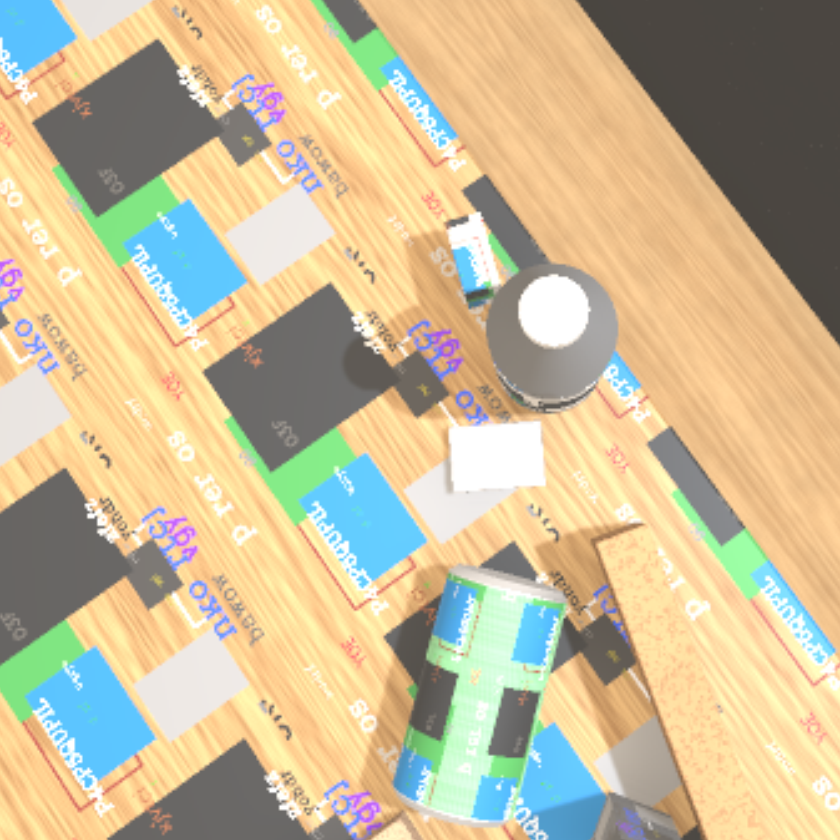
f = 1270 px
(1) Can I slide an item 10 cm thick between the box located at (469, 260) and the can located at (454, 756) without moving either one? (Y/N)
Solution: Y
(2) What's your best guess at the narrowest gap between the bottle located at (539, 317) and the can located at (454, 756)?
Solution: 9 cm
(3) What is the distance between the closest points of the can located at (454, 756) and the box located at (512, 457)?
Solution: 4 cm
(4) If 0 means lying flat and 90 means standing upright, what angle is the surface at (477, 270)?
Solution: 0 deg
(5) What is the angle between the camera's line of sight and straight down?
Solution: 6 deg
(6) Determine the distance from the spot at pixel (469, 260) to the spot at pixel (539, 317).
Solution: 15 cm
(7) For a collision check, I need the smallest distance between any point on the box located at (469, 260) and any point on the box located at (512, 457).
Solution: 7 cm
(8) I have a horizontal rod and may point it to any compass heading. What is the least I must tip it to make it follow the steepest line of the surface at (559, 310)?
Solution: 0 deg
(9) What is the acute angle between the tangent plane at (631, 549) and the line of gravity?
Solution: 89 deg
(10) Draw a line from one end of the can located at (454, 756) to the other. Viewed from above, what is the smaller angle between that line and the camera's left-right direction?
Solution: 75 deg
